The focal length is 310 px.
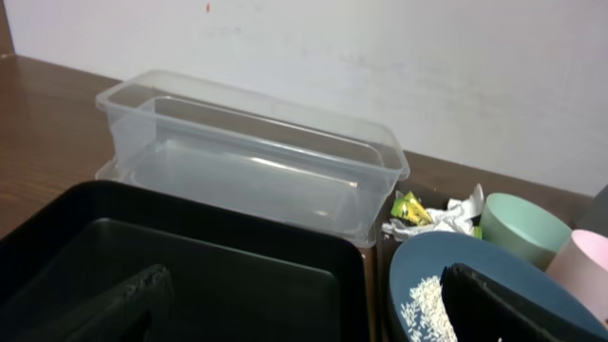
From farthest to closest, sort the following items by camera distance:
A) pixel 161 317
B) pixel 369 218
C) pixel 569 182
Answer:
pixel 569 182 > pixel 369 218 > pixel 161 317

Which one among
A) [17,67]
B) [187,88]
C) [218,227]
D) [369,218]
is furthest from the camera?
[17,67]

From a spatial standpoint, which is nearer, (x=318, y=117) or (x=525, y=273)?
(x=525, y=273)

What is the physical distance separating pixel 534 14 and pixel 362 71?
11.62 inches

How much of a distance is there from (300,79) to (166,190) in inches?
13.25

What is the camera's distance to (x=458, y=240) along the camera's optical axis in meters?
0.336

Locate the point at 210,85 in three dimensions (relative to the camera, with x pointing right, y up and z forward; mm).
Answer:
(-126, 114, 404)

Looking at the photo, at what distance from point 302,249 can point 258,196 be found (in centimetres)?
8.0

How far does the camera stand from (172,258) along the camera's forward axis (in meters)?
0.280

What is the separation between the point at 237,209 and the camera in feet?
1.154

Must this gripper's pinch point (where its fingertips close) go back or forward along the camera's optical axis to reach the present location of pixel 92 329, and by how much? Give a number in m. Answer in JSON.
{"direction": "back", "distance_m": 0.031}

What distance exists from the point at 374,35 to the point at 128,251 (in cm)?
49.3

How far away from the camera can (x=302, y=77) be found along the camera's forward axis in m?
0.580

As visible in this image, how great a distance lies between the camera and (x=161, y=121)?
11.68 inches

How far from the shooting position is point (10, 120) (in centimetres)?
40.3

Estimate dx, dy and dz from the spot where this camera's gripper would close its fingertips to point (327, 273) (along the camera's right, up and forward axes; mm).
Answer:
(22, -68, 214)

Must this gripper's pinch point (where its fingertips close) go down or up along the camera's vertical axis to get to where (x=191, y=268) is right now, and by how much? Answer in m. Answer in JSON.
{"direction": "down", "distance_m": 0.053}

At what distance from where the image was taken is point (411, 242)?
31.2cm

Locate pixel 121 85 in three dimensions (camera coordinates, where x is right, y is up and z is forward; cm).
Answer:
(-20.0, 9.4, 33.1)

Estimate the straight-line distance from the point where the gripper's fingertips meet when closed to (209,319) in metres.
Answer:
0.184

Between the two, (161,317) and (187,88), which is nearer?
(161,317)

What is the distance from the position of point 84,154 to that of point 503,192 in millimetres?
684

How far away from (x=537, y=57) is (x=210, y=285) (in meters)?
0.642

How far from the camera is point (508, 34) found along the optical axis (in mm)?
527

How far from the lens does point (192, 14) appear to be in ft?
1.756

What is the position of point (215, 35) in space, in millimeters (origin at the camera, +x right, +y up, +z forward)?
(-163, 244, 550)

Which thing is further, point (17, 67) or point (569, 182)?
point (569, 182)
